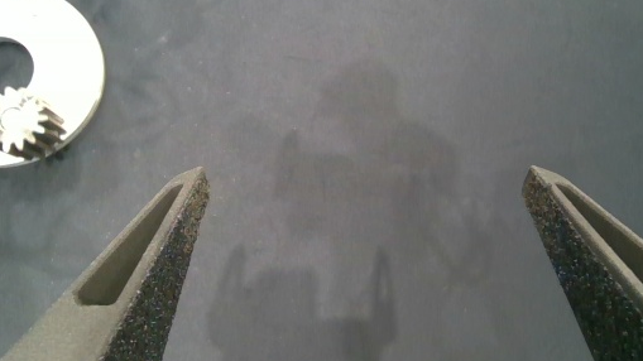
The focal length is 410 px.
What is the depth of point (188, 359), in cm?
27.7
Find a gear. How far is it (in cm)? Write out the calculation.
Pixel: (23, 128)
Endpoints: (4, 150), (36, 98)
Size in the image = sqrt((36 - 4)^2 + (150 - 98)^2) = 61 px
Physical size: about 3.8 cm
Distance = focal length * physical size / size in the image = 410 * 3.8 / 61 = 25.5 cm
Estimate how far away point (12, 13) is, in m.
0.289
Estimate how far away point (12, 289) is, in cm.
27.2
